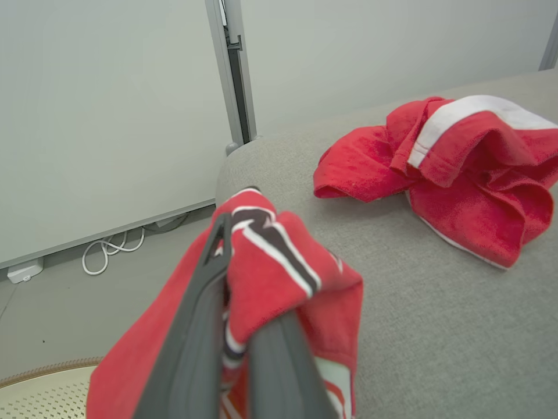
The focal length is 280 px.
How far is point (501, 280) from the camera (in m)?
0.209
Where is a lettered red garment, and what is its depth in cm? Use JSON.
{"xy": [510, 157], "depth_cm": 19.8}
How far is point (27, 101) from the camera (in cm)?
62.7
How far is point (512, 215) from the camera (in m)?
0.207
